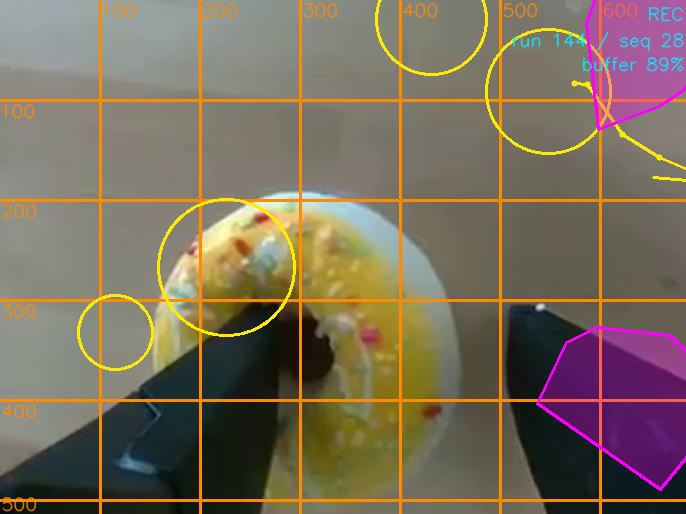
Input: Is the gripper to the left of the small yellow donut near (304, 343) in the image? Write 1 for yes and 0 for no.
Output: 0
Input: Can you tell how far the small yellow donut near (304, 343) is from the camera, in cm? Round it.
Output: Maybe 10 cm.
